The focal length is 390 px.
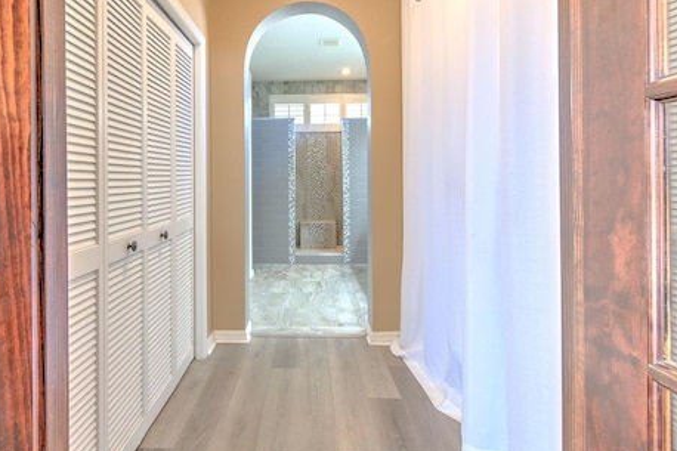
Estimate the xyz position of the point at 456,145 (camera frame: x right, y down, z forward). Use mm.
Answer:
(536, -384, 1916)

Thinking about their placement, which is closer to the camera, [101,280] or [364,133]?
[101,280]

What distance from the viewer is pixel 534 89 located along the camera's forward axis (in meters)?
1.28

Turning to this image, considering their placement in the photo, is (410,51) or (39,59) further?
(410,51)

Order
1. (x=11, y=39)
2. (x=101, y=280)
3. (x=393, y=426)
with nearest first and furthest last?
(x=11, y=39)
(x=101, y=280)
(x=393, y=426)

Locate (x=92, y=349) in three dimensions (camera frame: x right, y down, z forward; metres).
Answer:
(-0.81, 0.41, 1.24)

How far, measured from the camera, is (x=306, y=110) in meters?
6.26

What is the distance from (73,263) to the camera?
1.10 meters

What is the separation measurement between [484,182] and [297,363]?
1.59 metres

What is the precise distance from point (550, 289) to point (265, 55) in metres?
4.68

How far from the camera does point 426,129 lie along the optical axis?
2.22 m

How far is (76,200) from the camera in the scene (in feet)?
3.70

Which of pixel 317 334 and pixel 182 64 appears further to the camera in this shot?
pixel 317 334

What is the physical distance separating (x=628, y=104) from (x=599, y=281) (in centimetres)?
27

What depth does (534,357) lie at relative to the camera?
1.35 metres

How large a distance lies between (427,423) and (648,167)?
5.46 ft

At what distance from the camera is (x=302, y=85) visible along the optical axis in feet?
20.5

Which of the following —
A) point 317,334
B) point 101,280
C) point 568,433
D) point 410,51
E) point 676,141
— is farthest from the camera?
point 317,334

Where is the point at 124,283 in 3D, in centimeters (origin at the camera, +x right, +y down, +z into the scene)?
(-85, 22, 148)

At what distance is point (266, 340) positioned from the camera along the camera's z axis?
2.84m

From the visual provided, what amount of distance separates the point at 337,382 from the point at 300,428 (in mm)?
472

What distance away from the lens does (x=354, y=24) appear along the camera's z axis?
265cm

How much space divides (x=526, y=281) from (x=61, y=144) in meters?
1.33
